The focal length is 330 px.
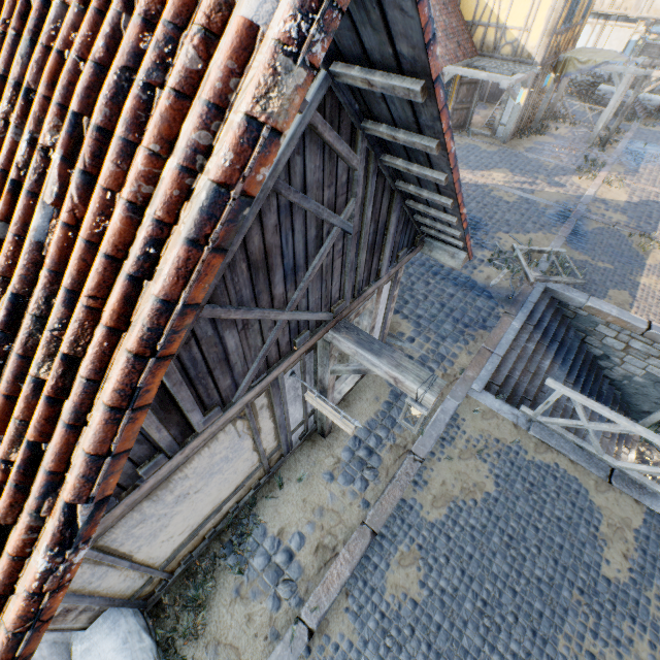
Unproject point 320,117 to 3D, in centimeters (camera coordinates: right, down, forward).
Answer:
(-6, -130, 201)

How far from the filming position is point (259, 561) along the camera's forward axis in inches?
186

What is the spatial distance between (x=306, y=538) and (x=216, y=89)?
549 cm

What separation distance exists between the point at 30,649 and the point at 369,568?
14.1 feet

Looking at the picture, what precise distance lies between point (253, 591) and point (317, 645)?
1033 mm

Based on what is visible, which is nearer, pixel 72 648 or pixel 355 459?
pixel 72 648

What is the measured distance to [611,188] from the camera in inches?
514

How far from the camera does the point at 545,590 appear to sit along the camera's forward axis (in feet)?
15.1

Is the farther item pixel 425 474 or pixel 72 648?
pixel 425 474

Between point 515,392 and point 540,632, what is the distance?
420 centimetres

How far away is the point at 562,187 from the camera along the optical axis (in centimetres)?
1298

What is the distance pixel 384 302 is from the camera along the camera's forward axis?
5648mm

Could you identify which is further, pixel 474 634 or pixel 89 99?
pixel 474 634

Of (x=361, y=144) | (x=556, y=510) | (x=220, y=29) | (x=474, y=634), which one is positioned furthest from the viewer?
(x=556, y=510)

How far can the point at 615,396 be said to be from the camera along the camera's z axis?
9.48 m

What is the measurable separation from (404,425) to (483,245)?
317 inches

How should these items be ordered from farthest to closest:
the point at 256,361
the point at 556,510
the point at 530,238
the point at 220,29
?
the point at 530,238 > the point at 556,510 > the point at 256,361 > the point at 220,29

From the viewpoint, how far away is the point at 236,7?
44.1 inches

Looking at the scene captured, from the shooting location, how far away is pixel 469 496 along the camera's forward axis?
539cm

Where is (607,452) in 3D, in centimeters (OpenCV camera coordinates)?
(723, 318, 859)

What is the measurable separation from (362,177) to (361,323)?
3169 millimetres

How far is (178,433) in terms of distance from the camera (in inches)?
101

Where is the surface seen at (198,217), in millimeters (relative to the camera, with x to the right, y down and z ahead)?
(-420, -361, 1054)
